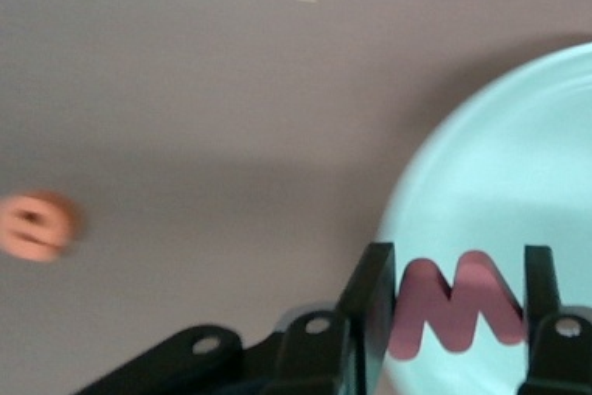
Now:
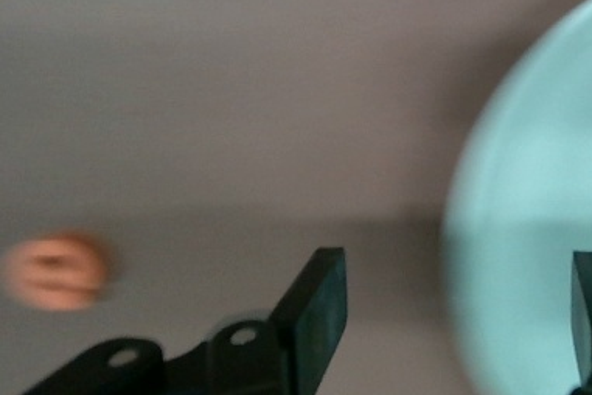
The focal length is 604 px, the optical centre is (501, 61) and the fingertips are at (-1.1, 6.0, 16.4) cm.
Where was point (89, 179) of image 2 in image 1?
[73, 149]
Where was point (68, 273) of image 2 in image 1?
[41, 229]
